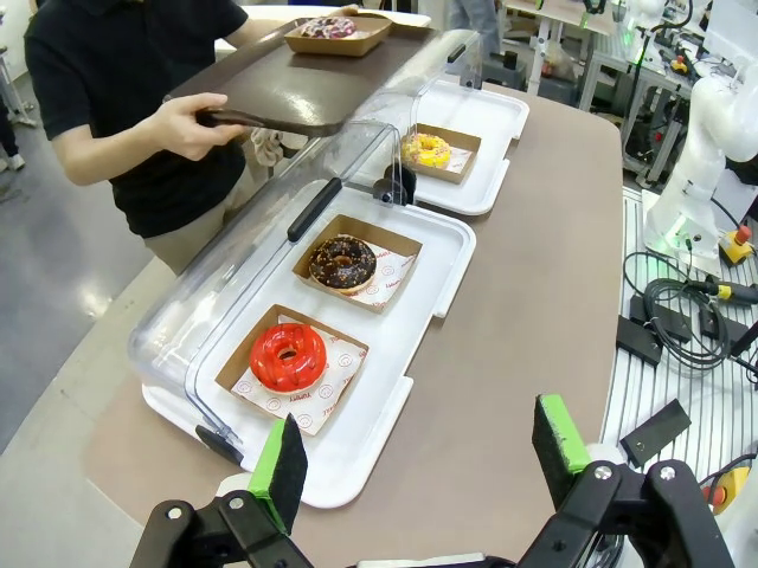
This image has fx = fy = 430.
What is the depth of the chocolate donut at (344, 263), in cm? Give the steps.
Actual span ≈ 9.1 cm
Edges: (314, 251), (372, 275)
Span in pixels = sqrt((372 - 314)^2 + (275 - 251)^2) = 63 px
Depth = focal length * actual span / span in pixels = 430 * 9.1 / 63 = 62.1 cm
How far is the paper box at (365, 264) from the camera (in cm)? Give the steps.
Actual span ≈ 14.5 cm
Edges: (313, 243), (406, 281)
Span in pixels = sqrt((406 - 313)^2 + (281 - 243)^2) = 100 px
Depth = focal length * actual span / span in pixels = 430 * 14.5 / 100 = 62.4 cm
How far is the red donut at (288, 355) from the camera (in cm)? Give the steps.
Actual span ≈ 8.9 cm
Edges: (250, 358), (325, 358)
Span in pixels = 325 - 250 = 75 px
Depth = focal length * actual span / span in pixels = 430 * 8.9 / 75 = 51.0 cm
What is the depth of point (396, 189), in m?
0.644
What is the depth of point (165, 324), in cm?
36.2
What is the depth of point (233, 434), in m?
0.413
